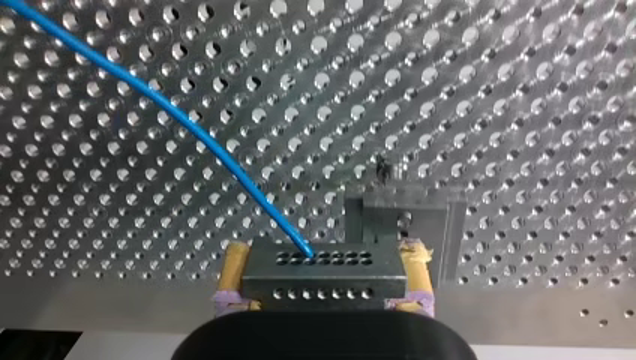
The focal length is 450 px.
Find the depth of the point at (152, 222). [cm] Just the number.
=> 32.6
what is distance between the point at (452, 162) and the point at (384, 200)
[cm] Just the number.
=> 12.7
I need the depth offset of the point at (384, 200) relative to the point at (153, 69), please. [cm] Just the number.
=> -9.9
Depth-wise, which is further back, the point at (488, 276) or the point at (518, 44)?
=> point at (488, 276)
